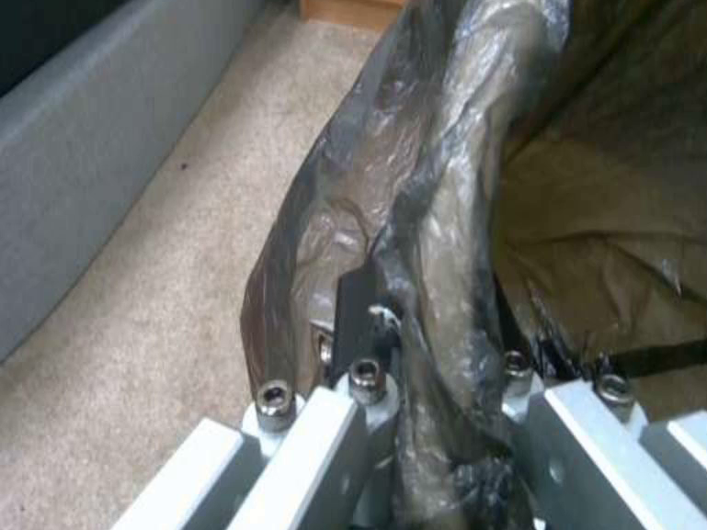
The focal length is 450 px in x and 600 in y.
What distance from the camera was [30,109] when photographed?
18.11 inches

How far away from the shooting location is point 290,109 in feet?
2.583

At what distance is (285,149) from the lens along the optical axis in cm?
72.5

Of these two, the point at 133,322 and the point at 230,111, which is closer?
the point at 133,322

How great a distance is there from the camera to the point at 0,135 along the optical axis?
17.20 inches

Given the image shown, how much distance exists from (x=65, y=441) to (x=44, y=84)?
0.947 ft

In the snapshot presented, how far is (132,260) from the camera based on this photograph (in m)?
0.595

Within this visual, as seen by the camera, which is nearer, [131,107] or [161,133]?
[131,107]

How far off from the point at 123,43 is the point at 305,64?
0.382 m

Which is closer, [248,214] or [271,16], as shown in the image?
[248,214]

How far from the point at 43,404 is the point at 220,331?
7.70 inches

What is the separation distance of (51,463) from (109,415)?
0.202ft

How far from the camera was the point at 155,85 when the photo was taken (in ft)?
2.094

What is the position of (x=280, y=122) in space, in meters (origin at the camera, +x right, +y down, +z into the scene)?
(-0.125, -0.183, 0.766)

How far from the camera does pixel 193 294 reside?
56.9 centimetres

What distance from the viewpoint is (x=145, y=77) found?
0.611 m

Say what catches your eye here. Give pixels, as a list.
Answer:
- trash bin [648, 164]

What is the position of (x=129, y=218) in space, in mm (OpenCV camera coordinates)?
(-324, -51, 638)
